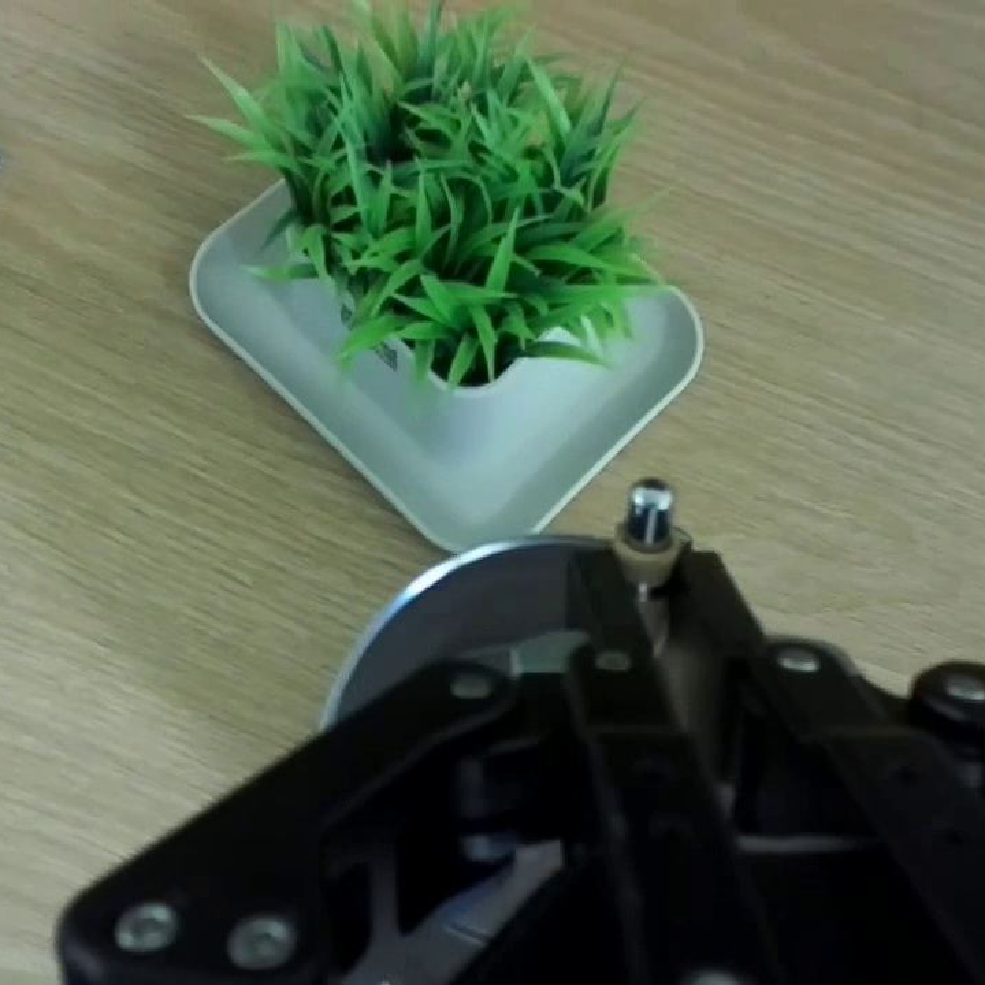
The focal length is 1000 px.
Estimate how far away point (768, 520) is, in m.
0.298
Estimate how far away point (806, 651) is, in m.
0.130
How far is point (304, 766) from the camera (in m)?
0.105
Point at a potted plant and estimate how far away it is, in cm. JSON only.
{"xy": [450, 244], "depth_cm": 23.1}
